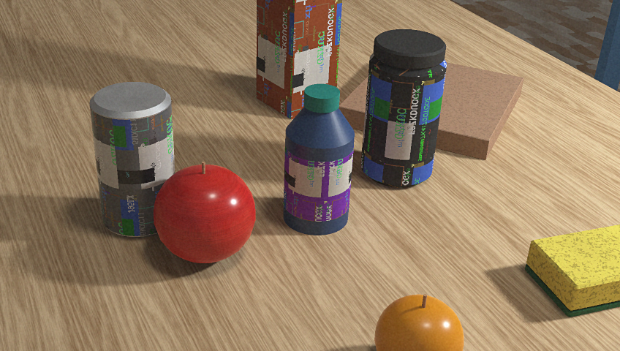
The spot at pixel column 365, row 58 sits 106.6 cm from the camera.
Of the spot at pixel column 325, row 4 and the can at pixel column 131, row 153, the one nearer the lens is the can at pixel column 131, row 153.
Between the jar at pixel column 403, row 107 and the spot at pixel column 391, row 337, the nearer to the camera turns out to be the spot at pixel column 391, row 337.
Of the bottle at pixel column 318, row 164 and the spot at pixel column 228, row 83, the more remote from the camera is the spot at pixel column 228, row 83.
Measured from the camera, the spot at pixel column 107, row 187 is 67.1 cm away.
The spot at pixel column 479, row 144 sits 83.3 cm from the camera.
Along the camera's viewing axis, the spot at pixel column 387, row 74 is 72.5 cm out.
